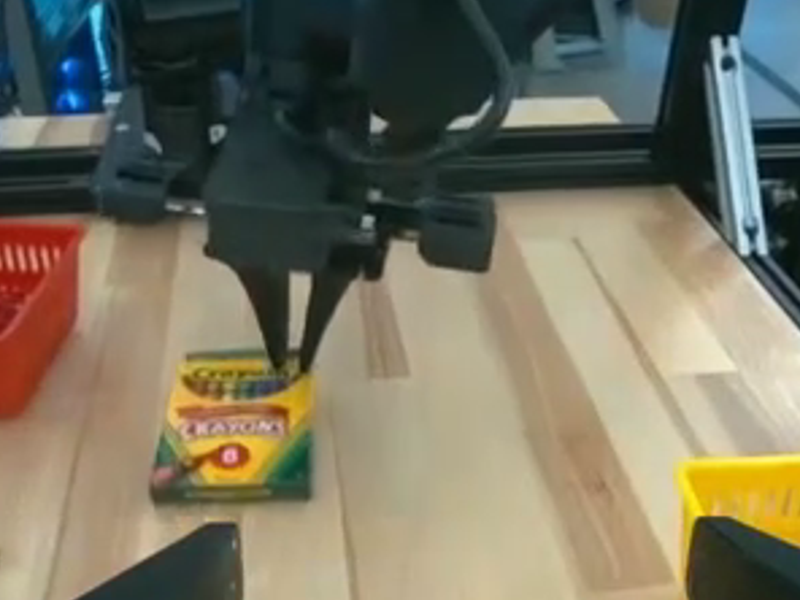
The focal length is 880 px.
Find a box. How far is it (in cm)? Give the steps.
Position in the image: (233, 455)
Endpoints: (163, 425), (309, 425)
Size in pixels = 309 - 163 = 146 px
Physical size ≈ 7.1 cm
Distance from the camera = focal length · physical size / size in pixels = 880 · 7.1 / 146 = 42.8 cm
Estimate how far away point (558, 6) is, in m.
0.576
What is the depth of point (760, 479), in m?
0.331
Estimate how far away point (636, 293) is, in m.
0.534
